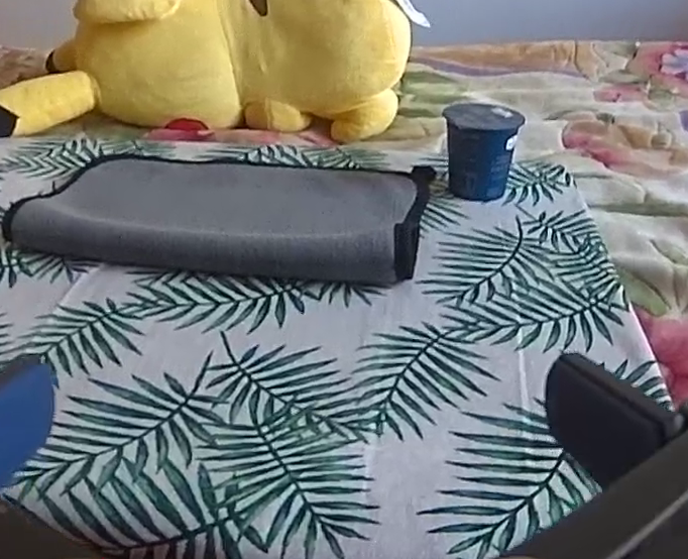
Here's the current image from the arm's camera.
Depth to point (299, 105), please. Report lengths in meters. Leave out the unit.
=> 0.79
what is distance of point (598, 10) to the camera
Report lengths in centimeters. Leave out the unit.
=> 165
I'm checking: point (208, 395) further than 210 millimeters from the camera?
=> Yes
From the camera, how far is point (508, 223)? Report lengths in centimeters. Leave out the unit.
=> 57
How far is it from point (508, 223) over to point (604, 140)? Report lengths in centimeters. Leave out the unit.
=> 28
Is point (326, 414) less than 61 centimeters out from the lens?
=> Yes
